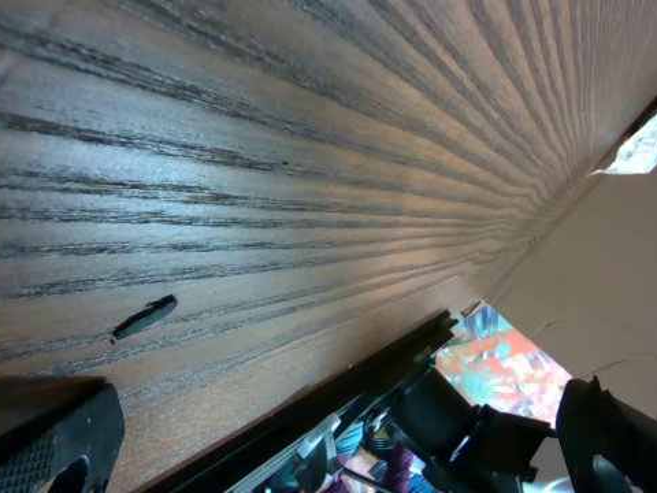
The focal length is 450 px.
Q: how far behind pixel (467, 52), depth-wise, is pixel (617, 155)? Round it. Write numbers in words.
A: Forty centimetres.
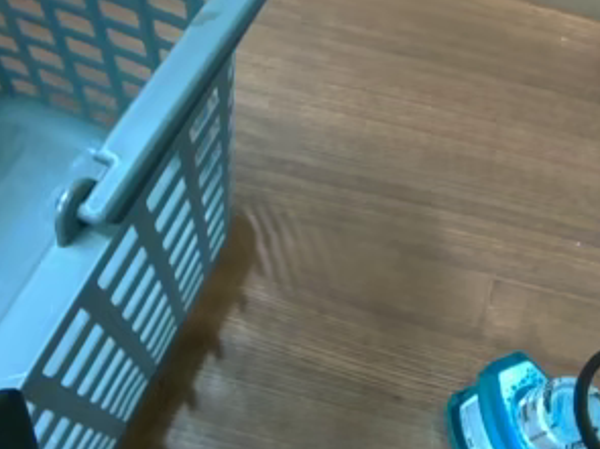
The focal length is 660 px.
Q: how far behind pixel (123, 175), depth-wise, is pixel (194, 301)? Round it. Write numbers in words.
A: Twenty-nine centimetres.
